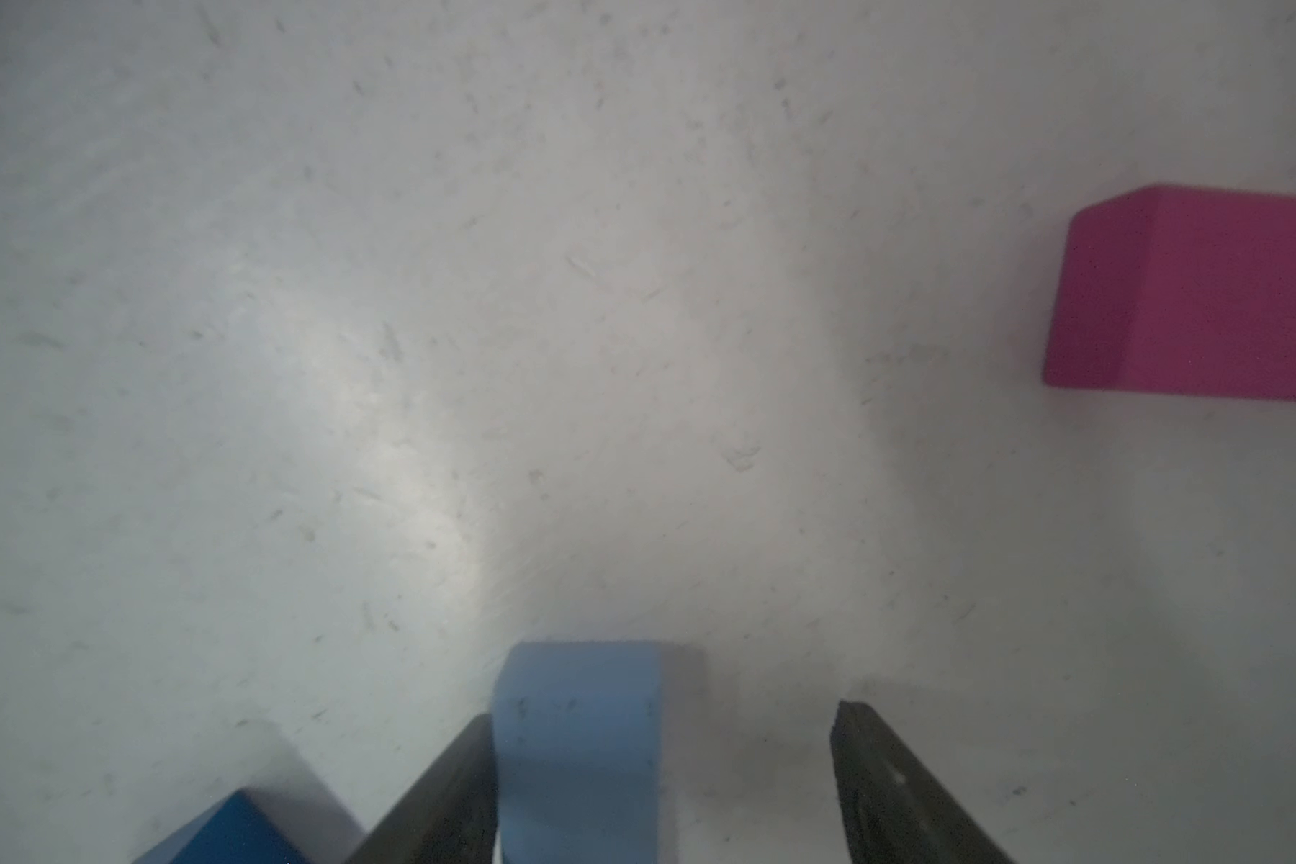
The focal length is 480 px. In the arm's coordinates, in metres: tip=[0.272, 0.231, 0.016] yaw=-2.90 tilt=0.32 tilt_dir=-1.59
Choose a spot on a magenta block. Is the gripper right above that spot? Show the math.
Magenta block: pixel (1178, 271)
Going straight down, the gripper lands at: (639, 719)
Offset right in the picture ~ 0.076 m
Offset up in the picture ~ 0.077 m
Picture right, in the arm's axes = (cos(yaw), sin(yaw)) = (cos(-2.90), sin(-2.90)) = (-0.971, -0.239)
Picture up, in the arm's axes = (-sin(yaw), cos(yaw)) = (0.239, -0.971)
Move = offset right * picture right + offset up * picture up = 0.076 * (-0.971, -0.239) + 0.077 * (0.239, -0.971) = (-0.055, -0.093) m
New position = tip + move = (0.272, 0.231) + (-0.055, -0.093) = (0.217, 0.138) m
Distance to move = sqrt((-0.055)**2 + (-0.093)**2) = 0.108 m
Lined up (within 0.02 m)? 0.108 >= 0.02, so no
